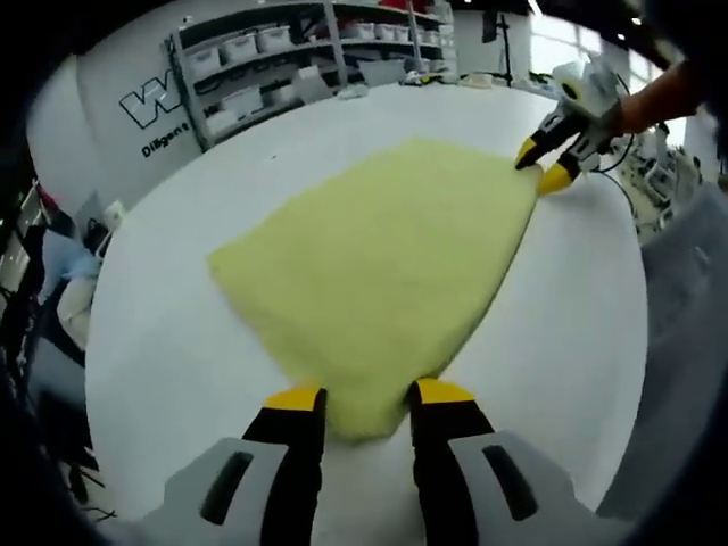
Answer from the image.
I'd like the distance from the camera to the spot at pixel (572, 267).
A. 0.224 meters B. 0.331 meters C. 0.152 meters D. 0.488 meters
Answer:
C
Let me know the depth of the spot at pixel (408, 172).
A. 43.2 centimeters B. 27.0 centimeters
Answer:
B
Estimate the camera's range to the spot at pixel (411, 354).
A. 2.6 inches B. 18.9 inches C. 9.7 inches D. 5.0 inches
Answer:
D
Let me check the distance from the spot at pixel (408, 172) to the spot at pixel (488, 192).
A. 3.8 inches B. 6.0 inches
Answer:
A
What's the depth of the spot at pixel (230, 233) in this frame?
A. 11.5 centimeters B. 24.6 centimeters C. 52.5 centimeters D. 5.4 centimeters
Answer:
B
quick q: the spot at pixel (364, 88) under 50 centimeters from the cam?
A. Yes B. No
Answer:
B
